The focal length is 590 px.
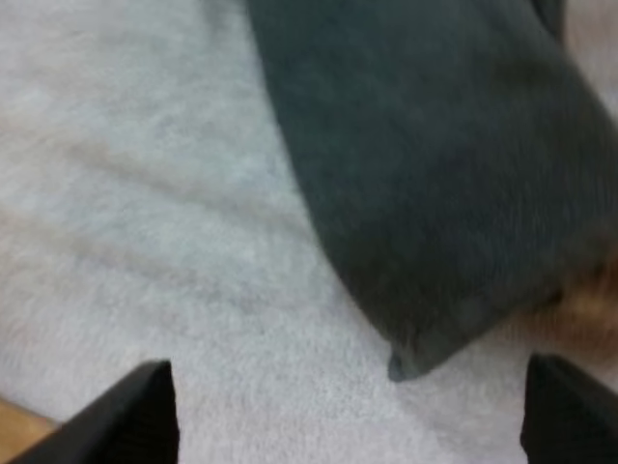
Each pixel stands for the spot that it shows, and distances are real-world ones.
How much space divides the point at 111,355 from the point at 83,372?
23 mm

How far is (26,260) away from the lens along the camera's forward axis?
0.315 m

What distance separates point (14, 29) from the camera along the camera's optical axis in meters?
0.305

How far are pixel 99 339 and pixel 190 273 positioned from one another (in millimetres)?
68

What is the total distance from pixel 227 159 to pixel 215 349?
89 millimetres

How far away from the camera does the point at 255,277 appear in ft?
0.884

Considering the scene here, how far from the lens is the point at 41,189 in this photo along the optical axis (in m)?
0.306

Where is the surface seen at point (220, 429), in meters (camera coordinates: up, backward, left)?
(-0.090, -0.283, 0.046)

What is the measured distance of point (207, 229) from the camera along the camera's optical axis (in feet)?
0.895

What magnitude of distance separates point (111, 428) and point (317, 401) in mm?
197

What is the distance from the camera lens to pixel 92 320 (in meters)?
0.304

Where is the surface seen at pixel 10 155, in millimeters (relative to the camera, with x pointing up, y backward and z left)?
(45, -311, 160)

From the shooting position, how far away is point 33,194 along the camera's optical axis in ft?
1.011

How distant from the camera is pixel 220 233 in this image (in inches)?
10.66

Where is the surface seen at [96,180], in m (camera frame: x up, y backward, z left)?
(0.030, -0.295, 0.110)

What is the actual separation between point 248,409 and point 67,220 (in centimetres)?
13.3

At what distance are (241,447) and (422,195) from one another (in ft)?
0.516

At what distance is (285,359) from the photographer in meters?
0.271
